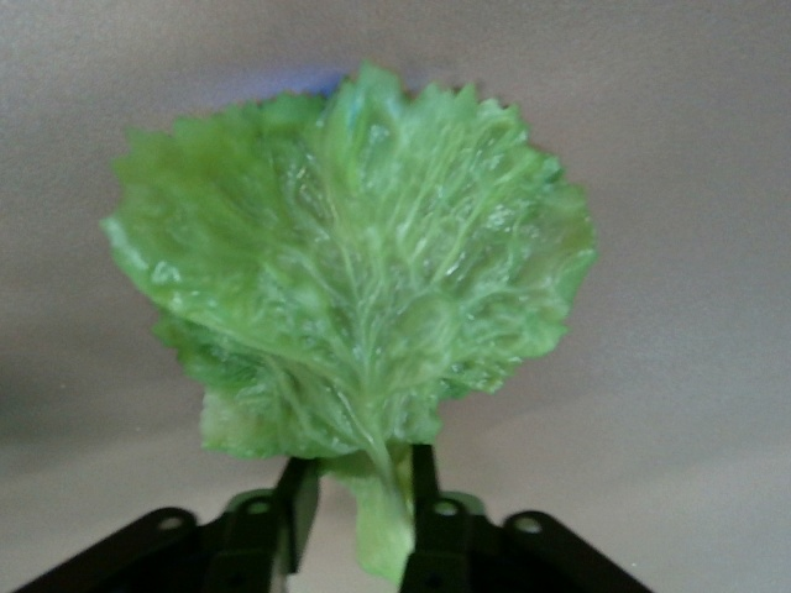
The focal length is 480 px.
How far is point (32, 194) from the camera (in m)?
0.108
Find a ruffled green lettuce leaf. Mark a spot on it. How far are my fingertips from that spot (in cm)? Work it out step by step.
Where the fingertips would meet: pixel (366, 472), depth: about 16.4 cm
Ruffled green lettuce leaf: pixel (359, 271), depth: about 10.9 cm
Forward = object depth - fingertip depth = 10.9 - 16.4 = -5.5 cm
Right of the fingertips: about 0.2 cm
Down from the fingertips: about -6.6 cm
Total distance = sqrt(forward^2 + right^2 + down^2) = sqrt((-5.5)^2 + 0.2^2 + (-6.6)^2) = 8.6 cm
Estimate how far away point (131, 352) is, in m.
0.137
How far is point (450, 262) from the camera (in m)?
0.113
